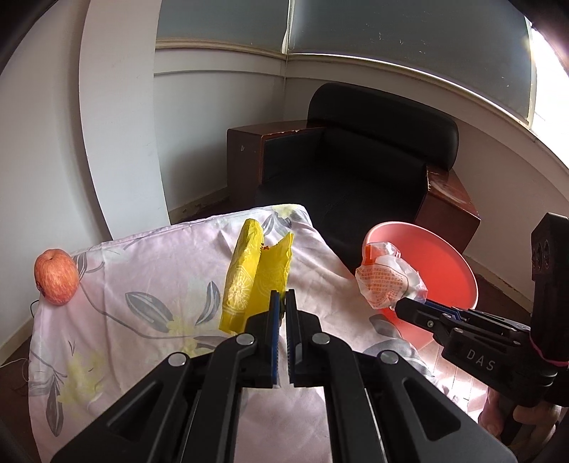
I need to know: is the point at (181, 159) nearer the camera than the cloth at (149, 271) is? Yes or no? No.
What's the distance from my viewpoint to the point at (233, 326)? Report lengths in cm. ~13.6 centimeters.
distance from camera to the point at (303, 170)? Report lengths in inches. ~37.4 inches.
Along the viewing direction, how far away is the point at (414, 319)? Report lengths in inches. ~5.5 inches.
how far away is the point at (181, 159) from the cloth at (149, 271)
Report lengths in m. ~0.935 meters.
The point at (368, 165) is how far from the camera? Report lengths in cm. ~94.0 centimeters.
